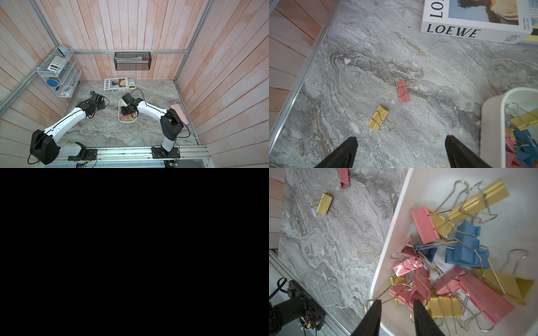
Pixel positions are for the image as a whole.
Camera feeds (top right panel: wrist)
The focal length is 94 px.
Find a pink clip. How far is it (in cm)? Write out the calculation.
Position in the image: (402, 91)
Edges: (400, 81), (405, 101)
Span in the image = sqrt((405 - 400)**2 + (101 - 81)**2) = 21 px
Real span ~ 5.0 cm
Depth = focal length * real span / span in the image = 94 * 5.0 / 21 = 22.4 cm
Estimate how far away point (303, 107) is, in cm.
25.2
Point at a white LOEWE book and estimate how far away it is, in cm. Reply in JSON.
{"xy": [473, 31], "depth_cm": 25.2}
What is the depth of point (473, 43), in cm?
27.1
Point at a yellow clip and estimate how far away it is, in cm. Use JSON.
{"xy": [378, 122], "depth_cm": 21.9}
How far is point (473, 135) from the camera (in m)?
0.219
